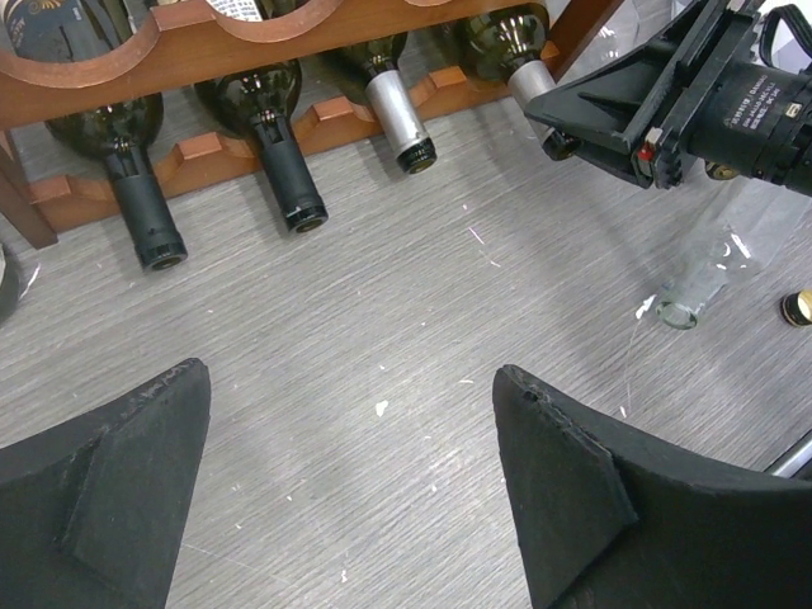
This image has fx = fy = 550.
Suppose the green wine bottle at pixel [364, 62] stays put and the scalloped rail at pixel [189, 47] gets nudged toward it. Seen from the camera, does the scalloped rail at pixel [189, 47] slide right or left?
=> right
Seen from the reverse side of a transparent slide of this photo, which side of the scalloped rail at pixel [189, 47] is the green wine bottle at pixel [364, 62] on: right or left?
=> left
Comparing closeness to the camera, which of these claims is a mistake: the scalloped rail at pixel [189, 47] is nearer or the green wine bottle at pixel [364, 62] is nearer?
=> the green wine bottle is nearer
